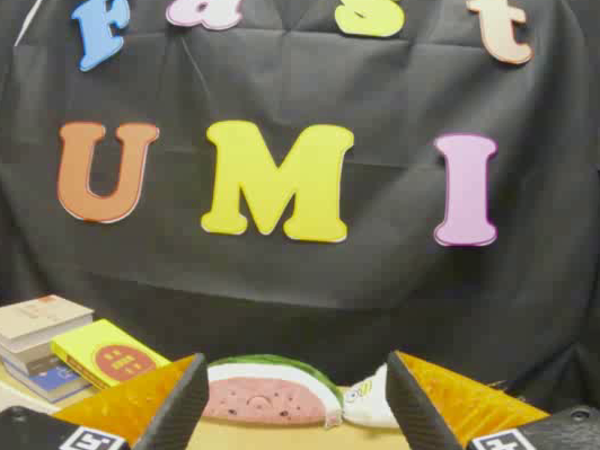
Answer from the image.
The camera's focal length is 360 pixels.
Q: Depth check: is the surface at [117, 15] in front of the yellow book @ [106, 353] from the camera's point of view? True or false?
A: false
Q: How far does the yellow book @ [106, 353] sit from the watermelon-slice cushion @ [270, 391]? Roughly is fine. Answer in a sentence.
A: The segment joining the watermelon-slice cushion @ [270, 391] and the yellow book @ [106, 353] has a length of 33 centimetres.
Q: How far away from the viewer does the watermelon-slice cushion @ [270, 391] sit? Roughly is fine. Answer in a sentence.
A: Looking through the camera, the watermelon-slice cushion @ [270, 391] is about 55 centimetres away.
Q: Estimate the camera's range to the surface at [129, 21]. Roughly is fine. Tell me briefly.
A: The depth of the surface at [129, 21] is 88 centimetres.
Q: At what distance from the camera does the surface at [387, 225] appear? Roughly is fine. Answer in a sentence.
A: The distance between the lens and the surface at [387, 225] is 84 centimetres.
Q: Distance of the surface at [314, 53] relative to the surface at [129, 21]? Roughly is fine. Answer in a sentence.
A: The real-world distance between the surface at [129, 21] and the surface at [314, 53] is approximately 63 centimetres.
